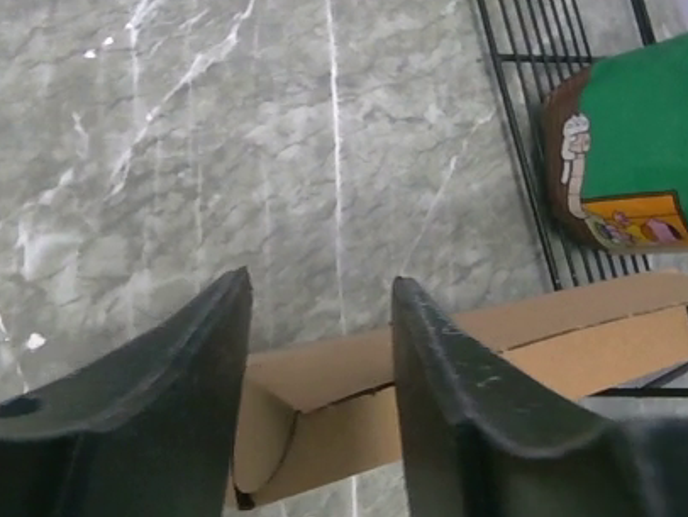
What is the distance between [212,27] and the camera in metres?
0.312

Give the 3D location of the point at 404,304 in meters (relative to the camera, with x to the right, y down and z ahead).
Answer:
(0.011, 0.008, 0.121)

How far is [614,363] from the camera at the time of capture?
0.749ft

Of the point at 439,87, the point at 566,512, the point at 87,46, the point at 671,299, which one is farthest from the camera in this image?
the point at 439,87

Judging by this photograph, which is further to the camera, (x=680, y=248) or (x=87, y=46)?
(x=680, y=248)

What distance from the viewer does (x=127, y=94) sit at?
284mm

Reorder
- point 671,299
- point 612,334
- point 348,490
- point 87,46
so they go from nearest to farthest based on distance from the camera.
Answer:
1. point 612,334
2. point 671,299
3. point 87,46
4. point 348,490

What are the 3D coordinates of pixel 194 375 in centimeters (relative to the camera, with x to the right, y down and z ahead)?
(-2.1, 1.7, 9.6)

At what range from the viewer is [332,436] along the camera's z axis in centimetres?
16.3

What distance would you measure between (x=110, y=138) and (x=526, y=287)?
25.5cm

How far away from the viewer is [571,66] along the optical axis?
450mm

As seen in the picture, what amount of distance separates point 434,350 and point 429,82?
0.313 meters

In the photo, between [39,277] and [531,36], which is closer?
[39,277]

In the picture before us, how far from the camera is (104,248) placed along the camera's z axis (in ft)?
0.886

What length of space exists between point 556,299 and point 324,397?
0.118m

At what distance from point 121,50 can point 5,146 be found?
66mm

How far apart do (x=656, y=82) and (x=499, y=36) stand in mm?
113

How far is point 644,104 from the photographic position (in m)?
0.353

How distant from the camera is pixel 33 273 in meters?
0.254

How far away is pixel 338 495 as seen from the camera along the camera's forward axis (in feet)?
1.030

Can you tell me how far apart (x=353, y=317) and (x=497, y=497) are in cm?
28.3

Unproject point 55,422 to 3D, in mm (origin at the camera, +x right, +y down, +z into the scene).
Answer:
(-29, 17, 68)

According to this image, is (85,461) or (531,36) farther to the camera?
(531,36)
